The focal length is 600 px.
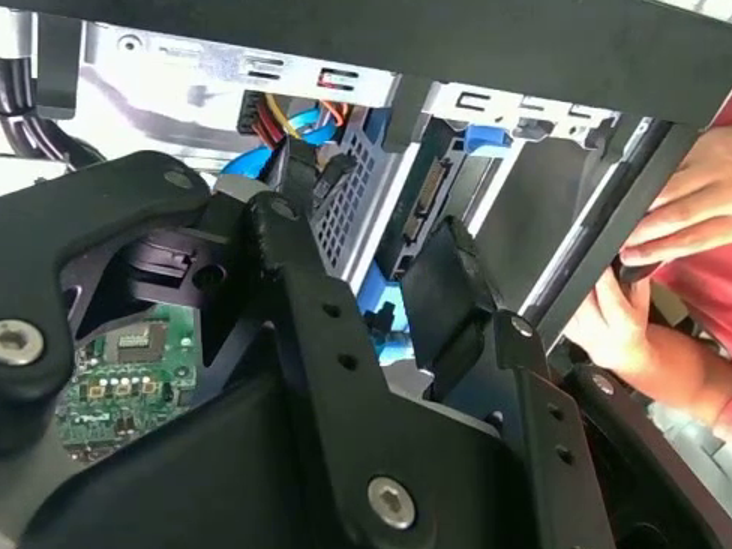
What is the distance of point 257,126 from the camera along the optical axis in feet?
0.631

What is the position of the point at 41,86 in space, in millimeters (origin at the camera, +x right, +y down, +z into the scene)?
(-76, -44, 132)

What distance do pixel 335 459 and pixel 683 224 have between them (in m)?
0.492

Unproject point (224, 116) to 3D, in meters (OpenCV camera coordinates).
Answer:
(-0.082, -0.092, 0.338)

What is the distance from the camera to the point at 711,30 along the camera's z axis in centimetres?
19.7

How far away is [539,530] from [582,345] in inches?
22.57

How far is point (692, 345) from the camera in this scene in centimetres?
80.1

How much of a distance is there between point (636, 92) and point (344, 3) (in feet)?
0.368

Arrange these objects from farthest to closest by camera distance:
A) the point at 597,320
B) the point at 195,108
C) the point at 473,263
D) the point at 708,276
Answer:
the point at 708,276 > the point at 597,320 > the point at 195,108 > the point at 473,263

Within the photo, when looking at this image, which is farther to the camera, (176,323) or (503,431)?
(176,323)

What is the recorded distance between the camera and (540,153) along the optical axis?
0.934 feet

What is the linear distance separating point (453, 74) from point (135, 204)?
110 millimetres

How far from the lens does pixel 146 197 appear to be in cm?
9.4

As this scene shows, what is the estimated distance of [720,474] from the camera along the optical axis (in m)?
2.293

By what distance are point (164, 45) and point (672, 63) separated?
0.163m

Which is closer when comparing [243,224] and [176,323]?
[243,224]

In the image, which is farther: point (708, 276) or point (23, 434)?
point (708, 276)

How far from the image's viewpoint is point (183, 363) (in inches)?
17.31

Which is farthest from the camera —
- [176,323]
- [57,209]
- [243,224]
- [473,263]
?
[176,323]

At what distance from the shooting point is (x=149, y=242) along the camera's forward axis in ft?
0.315

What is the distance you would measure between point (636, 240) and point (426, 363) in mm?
430

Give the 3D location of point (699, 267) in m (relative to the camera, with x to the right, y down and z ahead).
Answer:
(0.414, -0.009, 0.762)

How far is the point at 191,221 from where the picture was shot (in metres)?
0.101
